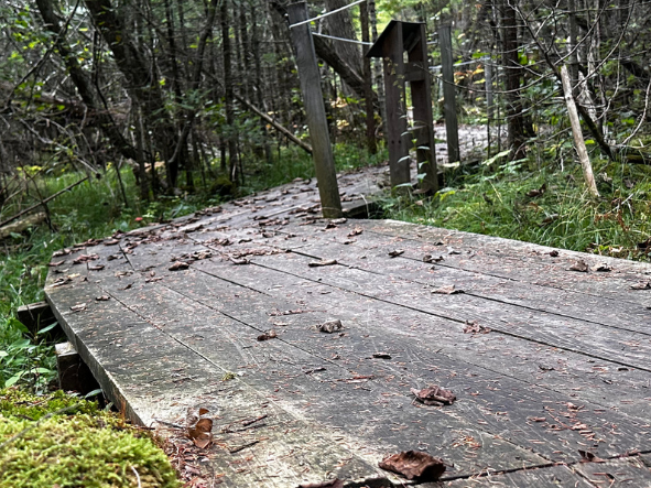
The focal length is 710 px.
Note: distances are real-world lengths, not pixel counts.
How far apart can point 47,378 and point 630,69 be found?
703cm

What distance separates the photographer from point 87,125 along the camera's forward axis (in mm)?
9624

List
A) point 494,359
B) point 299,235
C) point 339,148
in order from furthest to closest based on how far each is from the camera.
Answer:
1. point 339,148
2. point 299,235
3. point 494,359

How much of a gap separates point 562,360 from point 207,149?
930cm

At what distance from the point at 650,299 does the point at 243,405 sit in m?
2.00

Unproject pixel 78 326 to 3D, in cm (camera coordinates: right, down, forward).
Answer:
(-113, 38, 314)

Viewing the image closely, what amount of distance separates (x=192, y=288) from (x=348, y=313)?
1109 mm

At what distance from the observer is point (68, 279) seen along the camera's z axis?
4.41 metres

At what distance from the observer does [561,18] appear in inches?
302

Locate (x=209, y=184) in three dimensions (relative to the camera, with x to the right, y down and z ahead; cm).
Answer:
(-170, -86, 1018)

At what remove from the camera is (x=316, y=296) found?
3.55 meters

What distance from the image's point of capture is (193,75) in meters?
10.0

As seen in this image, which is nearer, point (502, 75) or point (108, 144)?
point (502, 75)

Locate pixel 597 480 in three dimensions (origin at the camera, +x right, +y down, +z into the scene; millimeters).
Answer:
(561, 499, 1608)

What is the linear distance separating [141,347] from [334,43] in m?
11.1

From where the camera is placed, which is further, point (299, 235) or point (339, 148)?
point (339, 148)

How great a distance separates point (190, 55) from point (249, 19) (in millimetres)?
3967

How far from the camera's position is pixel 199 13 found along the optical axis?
1109cm

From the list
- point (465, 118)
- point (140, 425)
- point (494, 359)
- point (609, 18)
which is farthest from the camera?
point (465, 118)

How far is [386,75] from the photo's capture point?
7.24m

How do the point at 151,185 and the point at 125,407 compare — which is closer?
the point at 125,407

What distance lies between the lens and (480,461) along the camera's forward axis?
169 centimetres

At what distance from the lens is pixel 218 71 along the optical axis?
1272 centimetres
